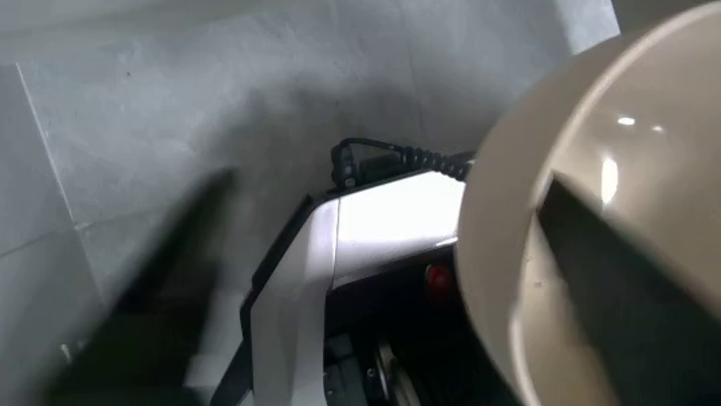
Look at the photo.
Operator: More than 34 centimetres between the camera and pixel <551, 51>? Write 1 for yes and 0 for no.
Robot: 1
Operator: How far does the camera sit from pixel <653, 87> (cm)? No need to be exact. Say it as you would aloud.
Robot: Fifteen centimetres
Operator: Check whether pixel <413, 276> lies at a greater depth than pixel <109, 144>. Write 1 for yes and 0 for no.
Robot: 0
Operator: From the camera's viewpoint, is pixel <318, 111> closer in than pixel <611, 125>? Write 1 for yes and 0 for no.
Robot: 0
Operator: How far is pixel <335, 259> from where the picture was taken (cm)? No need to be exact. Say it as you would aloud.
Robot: Forty-eight centimetres
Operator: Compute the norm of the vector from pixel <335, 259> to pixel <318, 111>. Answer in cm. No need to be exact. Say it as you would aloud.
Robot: Twenty-eight centimetres
